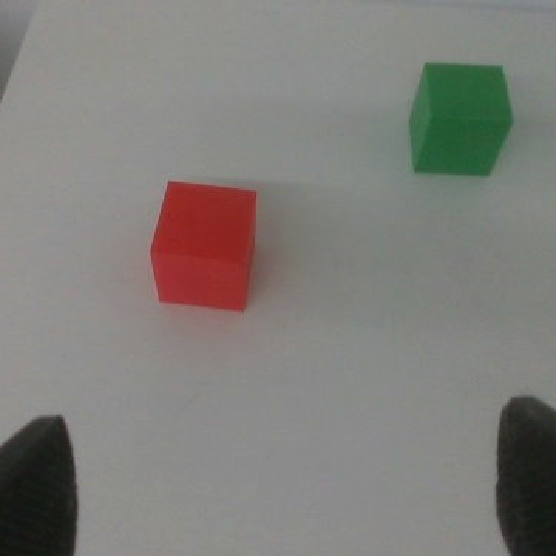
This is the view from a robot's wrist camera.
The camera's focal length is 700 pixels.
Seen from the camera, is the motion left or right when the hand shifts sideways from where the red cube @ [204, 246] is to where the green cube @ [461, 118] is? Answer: right
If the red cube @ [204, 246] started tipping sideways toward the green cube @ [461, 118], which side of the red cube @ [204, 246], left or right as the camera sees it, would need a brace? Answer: right
